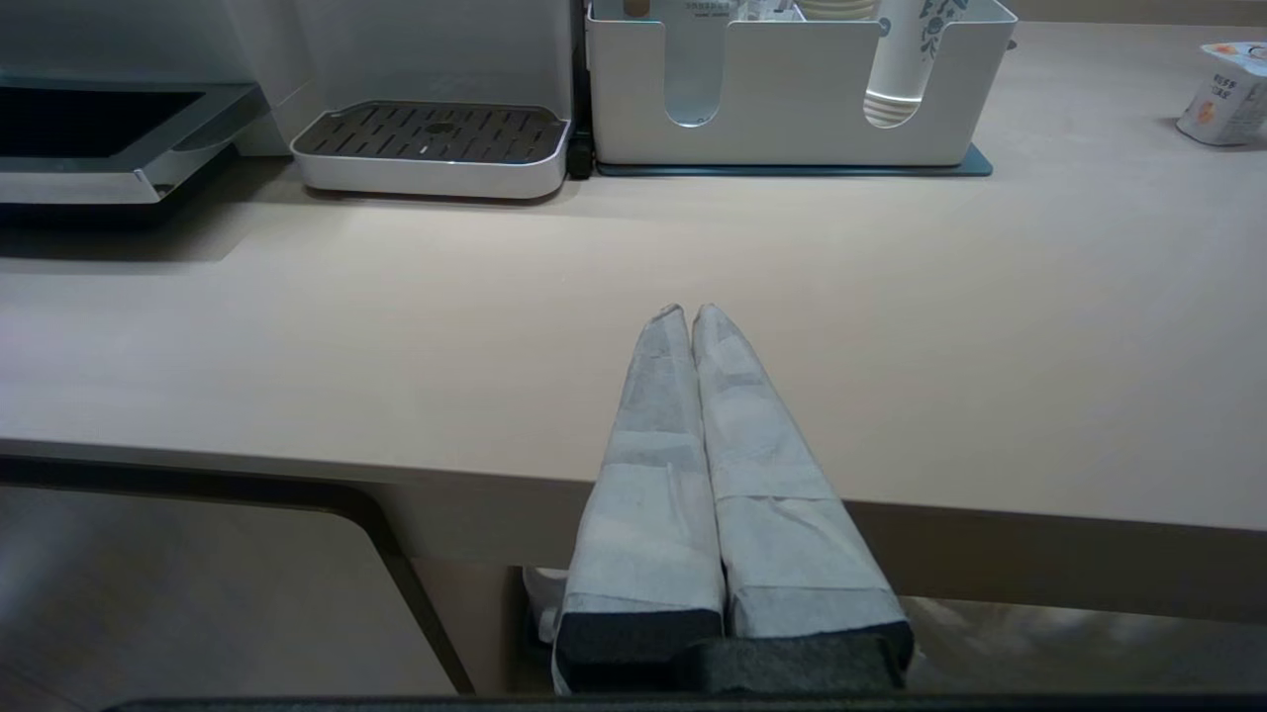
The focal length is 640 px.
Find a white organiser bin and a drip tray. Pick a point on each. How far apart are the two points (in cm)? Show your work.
White organiser bin: at (789, 122), depth ≈ 45.7 cm
Drip tray: at (380, 146), depth ≈ 44.9 cm
Offset across the image ≈ 29.0 cm
Depth offset = 45.7 − 44.9 = 0.8 cm
Distance = √(offset across the image² + depth offset²) = √(29.0² + 0.8²) = 29.0 cm
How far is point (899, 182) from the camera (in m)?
0.476
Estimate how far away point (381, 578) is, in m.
0.356
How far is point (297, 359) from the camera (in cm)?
33.8
